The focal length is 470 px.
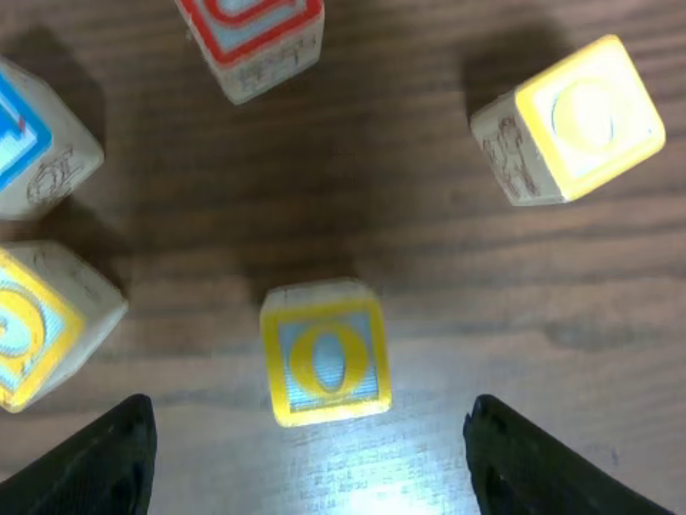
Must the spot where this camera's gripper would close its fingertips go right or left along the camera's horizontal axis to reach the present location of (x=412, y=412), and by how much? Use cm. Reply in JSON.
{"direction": "right", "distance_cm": 3.0}

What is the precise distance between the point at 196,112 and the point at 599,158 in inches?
4.31

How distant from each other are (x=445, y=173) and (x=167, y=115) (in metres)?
0.086

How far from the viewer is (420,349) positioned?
148 millimetres

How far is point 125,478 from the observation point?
8.2 centimetres

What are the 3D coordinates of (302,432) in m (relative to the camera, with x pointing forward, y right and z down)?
(0.146, -0.013, 0.055)

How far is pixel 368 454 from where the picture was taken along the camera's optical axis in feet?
0.488

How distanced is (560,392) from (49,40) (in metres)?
0.191

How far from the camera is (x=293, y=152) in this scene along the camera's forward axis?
0.140 m

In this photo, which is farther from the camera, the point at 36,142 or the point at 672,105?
the point at 672,105

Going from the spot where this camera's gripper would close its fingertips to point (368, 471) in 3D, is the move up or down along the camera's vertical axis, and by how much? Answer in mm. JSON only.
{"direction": "down", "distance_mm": 35}

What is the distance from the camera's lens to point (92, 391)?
0.453 feet

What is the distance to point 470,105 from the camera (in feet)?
0.474

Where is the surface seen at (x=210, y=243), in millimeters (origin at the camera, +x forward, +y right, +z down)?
(139, -40, -4)

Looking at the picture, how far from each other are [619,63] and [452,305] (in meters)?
0.076

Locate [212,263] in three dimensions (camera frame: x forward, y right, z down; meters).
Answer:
(0.139, -0.040, 0.002)

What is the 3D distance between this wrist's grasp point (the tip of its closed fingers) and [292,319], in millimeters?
26

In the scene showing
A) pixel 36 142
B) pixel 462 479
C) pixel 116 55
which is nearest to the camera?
pixel 36 142

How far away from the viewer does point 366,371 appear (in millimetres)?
116

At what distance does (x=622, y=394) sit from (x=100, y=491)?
15.4 cm

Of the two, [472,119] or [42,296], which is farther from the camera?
[472,119]

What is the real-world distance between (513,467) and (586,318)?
0.096m

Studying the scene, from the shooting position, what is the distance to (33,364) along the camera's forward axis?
10.7 cm

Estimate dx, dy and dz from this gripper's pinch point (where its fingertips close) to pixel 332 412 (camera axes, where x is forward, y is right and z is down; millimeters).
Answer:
(21, 6, 5)

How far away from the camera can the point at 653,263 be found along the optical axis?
154 millimetres

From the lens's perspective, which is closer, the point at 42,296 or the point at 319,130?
the point at 42,296

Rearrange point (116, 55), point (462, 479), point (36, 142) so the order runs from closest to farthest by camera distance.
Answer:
point (36, 142) → point (116, 55) → point (462, 479)
